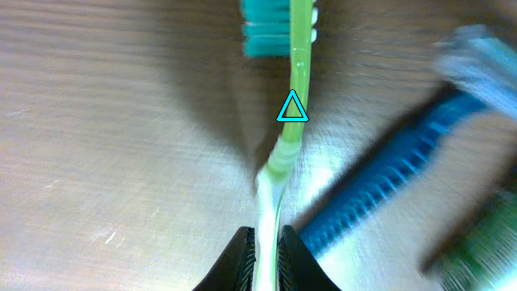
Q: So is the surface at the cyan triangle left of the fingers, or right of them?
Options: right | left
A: right
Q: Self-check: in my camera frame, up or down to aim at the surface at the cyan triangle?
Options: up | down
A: up
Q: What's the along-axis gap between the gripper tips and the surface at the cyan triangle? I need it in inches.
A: 0.5 in
